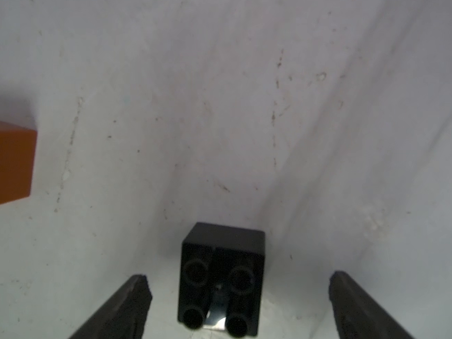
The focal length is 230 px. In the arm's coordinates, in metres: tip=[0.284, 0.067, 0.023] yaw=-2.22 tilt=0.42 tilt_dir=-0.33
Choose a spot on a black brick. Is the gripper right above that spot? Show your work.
Black brick: at (221, 280)
Spot straight below the gripper: (238, 286)
Error right in the picture ≈ -0.005 m
Error up in the picture ≈ 0.008 m
Picture right, in the arm's axes = (cos(yaw), sin(yaw)) = (cos(-2.22), sin(-2.22)) = (-0.605, -0.797)
Picture up, in the arm's axes = (-sin(yaw), cos(yaw)) = (0.797, -0.605)
Move = error right * picture right + error up * picture up = -0.005 * (-0.605, -0.797) + 0.008 * (0.797, -0.605) = (0.009, -0.001) m
New position = tip + move = (0.284, 0.067) + (0.009, -0.001) = (0.293, 0.066) m
Length of the move = sqrt(0.009^2 + (-0.001)^2) = 0.009 m
Lined up (within 0.02 m)? 0.009 < 0.02, so yes
